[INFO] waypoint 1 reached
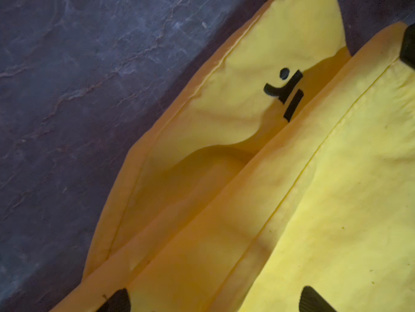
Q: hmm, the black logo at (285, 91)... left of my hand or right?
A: Right.
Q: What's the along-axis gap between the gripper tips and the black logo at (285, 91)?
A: 8.1 centimetres.
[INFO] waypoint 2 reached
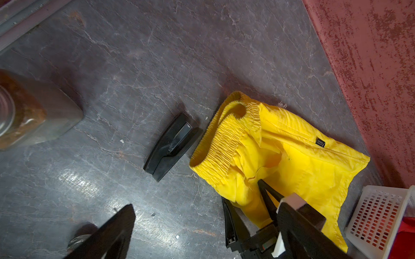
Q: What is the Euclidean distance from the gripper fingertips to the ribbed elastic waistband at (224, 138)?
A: 16.2 centimetres.
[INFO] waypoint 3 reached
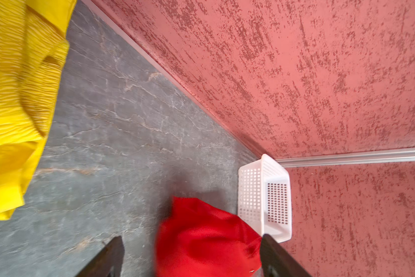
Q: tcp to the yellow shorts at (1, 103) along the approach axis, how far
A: 10.8 centimetres.
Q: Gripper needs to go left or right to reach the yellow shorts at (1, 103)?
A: Left.
